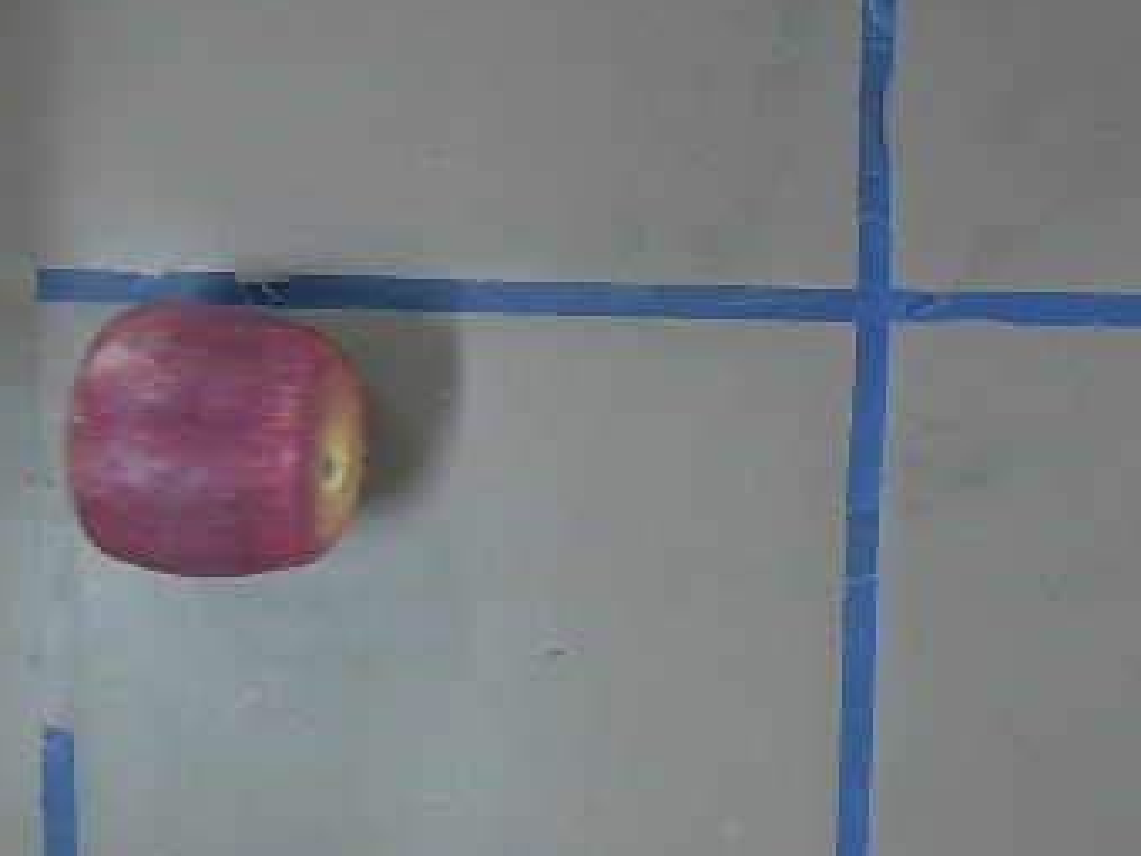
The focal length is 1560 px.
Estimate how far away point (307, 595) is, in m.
0.477
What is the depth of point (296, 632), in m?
0.478
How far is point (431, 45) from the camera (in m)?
0.458
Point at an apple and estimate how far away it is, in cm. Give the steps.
Location: (216, 454)
Edge pixels: (68, 439), (364, 439)
Apparent span = 364 - 68 = 296 px
Actual span: about 7.5 cm
Distance = focal length * actual span / apparent span = 1560 * 7.5 / 296 = 39.5 cm
